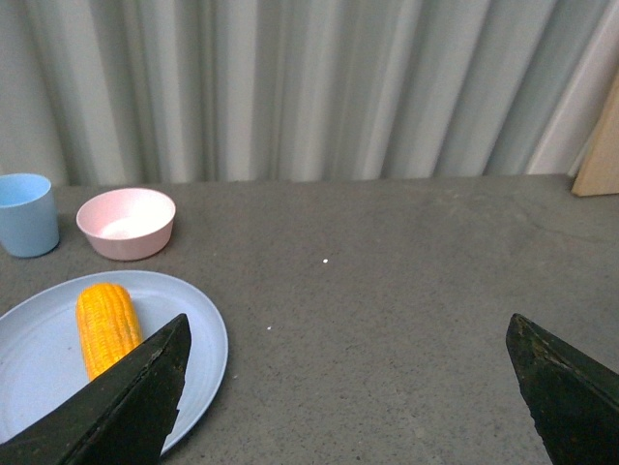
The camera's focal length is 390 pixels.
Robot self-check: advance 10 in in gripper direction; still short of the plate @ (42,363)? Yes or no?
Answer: No
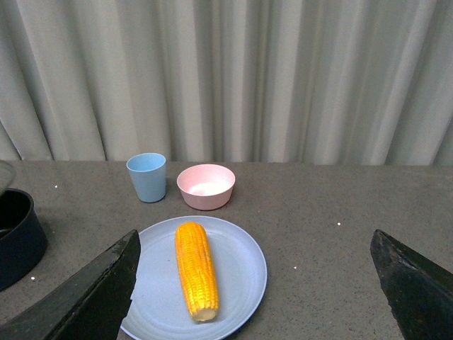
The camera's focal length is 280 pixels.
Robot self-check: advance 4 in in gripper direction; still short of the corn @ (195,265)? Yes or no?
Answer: Yes
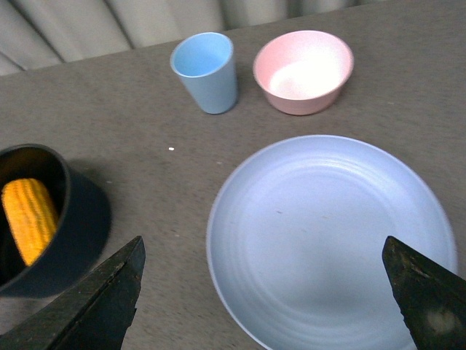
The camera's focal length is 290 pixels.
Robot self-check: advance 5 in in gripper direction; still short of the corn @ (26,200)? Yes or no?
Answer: Yes
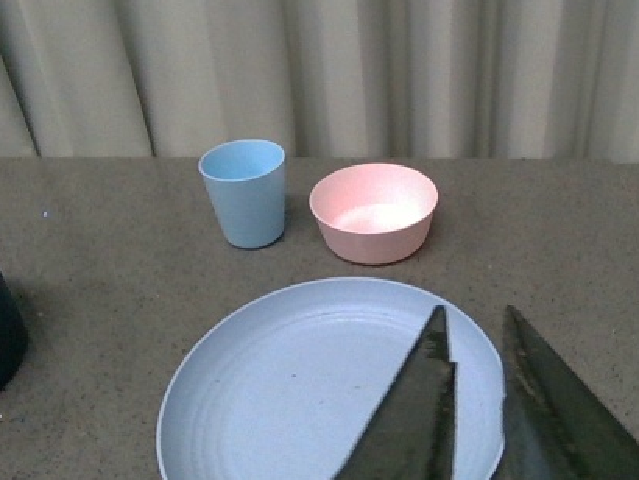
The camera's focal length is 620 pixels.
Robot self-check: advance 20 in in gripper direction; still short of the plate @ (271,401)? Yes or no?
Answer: No
